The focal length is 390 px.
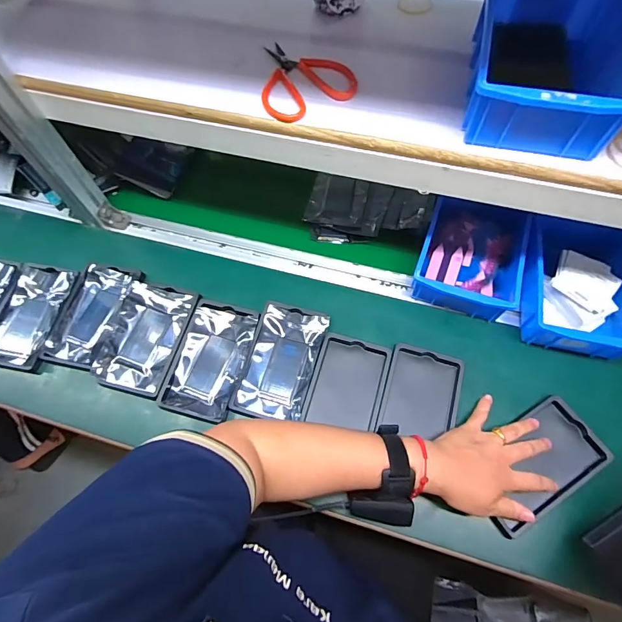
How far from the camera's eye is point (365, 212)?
617 millimetres

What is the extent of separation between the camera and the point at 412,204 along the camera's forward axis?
23.98 inches

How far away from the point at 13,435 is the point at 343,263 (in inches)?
41.61

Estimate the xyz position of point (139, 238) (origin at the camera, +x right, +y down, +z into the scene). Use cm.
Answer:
(-27.6, -11.6, 62.4)

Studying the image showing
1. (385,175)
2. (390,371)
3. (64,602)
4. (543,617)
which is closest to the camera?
(64,602)

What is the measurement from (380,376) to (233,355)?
19.9 cm

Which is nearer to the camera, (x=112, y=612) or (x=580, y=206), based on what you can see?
(x=112, y=612)

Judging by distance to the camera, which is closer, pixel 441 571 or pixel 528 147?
pixel 528 147

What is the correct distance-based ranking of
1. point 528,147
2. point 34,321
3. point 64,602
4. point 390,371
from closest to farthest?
point 64,602 → point 528,147 → point 390,371 → point 34,321

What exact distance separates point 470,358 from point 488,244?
17.3 cm

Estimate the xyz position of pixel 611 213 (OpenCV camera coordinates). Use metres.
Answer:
(0.302, -0.098, 0.394)

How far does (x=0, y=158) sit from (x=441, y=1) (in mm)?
732

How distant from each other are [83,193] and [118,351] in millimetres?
245

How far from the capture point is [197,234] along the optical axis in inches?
25.06

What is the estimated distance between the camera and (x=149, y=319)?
0.552 metres

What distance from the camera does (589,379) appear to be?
0.520m

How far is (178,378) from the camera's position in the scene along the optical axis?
1.693ft

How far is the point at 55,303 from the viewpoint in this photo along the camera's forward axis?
567 millimetres

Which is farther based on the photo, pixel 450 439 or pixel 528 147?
pixel 450 439

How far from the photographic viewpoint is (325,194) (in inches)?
25.21

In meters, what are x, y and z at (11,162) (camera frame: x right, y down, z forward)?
(-0.518, -0.256, 0.669)

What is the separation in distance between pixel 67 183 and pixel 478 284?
1.945ft

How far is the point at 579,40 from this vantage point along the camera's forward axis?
16.41 inches
